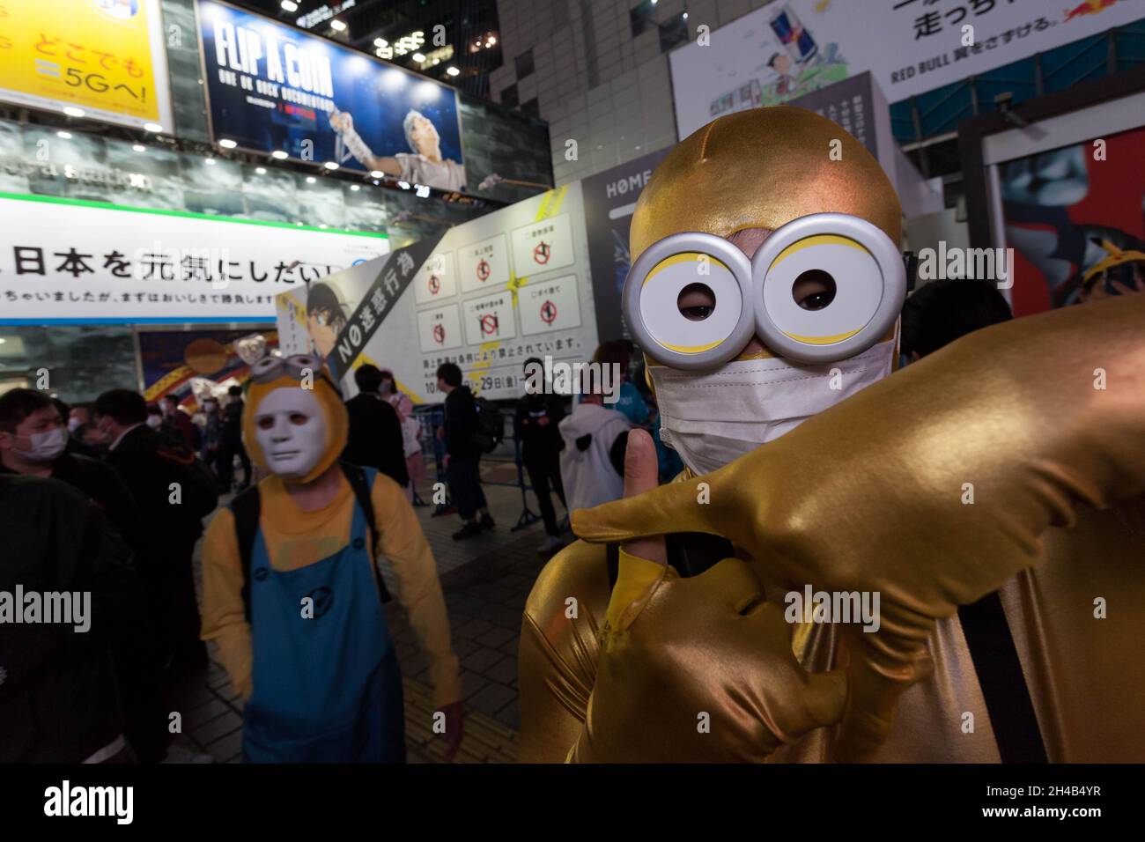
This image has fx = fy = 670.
[request] If I drew a straight line from the person wearing face mask at (x=729, y=345) to the white surgical face mask at (x=754, y=401), how long would it be?
[1] 77 millimeters
[2] 24 millimeters
[3] 43 millimeters
[4] 13 millimeters
[reply] 3
[request] Need to know if the white surgical face mask at (x=754, y=401) is further from the camera than pixel (x=983, y=525).
[1] No
[2] Yes
[reply] 2
[request] How far from the camera would you say the person wearing face mask at (x=729, y=345) is?
[1] 943 millimeters
[2] 207 millimeters
[3] 442 millimeters
[reply] 3
[request] Depth check: which is nearer the camera, pixel (x=609, y=714) or pixel (x=1118, y=484)?
[1] pixel (x=1118, y=484)
[2] pixel (x=609, y=714)
[reply] 1
[request] What's the depth to pixel (x=1033, y=497)?
[1] 130 millimeters
[2] 206 millimeters
[3] 517 millimeters
[4] 326 millimeters
[reply] 4
[request] Give me the direct distance from pixel (x=609, y=714) to pixel (x=983, y=525).
[1] 242 millimeters
[2] 156 millimeters
[reply] 1
[request] Find the distance between pixel (x=1033, y=497) and pixel (x=1118, y=484).
[1] 161 millimeters
[2] 22 millimeters
[3] 82 millimeters
[4] 42 millimeters
[reply] 4
